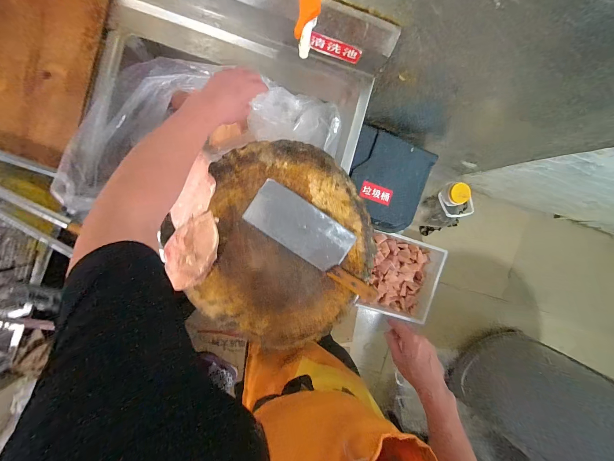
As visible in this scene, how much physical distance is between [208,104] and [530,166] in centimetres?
111.0

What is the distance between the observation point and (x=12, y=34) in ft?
1.768

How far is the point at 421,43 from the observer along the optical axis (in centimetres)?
58.5

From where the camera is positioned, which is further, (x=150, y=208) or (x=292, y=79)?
(x=292, y=79)

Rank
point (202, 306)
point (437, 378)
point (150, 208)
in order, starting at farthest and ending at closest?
point (202, 306), point (437, 378), point (150, 208)

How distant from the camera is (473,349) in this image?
1254 millimetres

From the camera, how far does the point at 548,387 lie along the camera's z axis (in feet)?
3.297

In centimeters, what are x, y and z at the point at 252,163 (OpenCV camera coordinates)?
(-11.4, -13.9, 55.2)

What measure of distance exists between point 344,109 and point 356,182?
39.8 cm

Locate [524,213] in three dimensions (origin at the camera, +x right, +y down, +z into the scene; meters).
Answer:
(1.090, -0.087, 1.334)

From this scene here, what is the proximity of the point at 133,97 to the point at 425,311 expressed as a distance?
1381 mm

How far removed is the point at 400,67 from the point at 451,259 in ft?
4.561

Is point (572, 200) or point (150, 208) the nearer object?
point (150, 208)

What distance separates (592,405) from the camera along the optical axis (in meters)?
0.885

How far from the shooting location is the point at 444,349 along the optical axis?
1321 millimetres

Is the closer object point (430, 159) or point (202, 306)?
point (202, 306)

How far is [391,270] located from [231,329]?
0.953 m

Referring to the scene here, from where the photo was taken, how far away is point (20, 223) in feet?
1.738

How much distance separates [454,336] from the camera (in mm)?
1305

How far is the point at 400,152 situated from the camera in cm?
101.6

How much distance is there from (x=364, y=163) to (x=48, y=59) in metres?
0.906

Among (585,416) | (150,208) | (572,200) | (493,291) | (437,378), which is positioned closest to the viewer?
(150,208)

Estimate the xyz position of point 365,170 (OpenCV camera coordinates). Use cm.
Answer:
(22.9, -23.6, 103.7)
